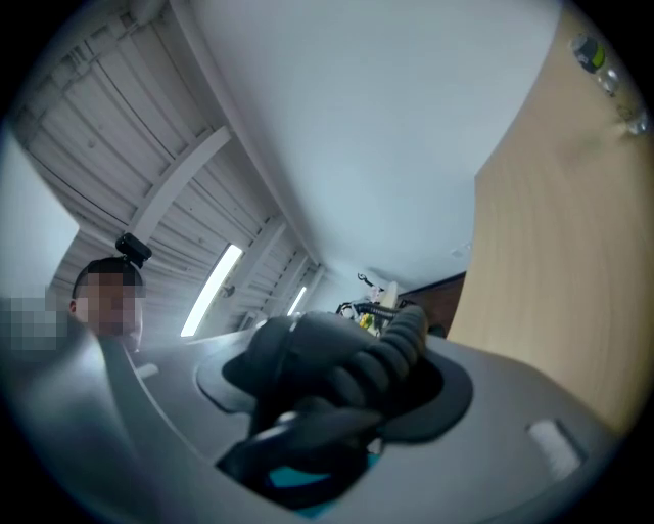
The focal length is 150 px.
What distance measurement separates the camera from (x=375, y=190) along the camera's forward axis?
1045 mm

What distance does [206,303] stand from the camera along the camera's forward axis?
3.953 feet

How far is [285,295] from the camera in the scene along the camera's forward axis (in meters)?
3.672

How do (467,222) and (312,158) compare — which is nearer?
(467,222)

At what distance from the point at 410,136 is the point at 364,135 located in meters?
0.247

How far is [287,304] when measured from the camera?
3.911 meters

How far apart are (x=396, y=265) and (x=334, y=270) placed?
2233mm

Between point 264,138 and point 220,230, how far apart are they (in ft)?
3.781

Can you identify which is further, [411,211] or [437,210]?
[411,211]

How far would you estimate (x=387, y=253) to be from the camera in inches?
70.27

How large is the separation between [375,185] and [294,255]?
2.880 meters

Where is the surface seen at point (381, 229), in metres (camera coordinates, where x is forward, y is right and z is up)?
(1.439, 0.507, 0.280)

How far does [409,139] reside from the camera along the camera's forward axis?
596 mm

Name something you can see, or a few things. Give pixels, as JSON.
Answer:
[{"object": "handset", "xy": [307, 358]}]

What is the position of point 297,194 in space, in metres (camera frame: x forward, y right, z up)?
(1.608, -0.344, 0.699)

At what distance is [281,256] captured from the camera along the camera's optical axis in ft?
10.253

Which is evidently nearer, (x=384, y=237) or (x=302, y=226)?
(x=384, y=237)

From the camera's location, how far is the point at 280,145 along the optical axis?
1.042 m
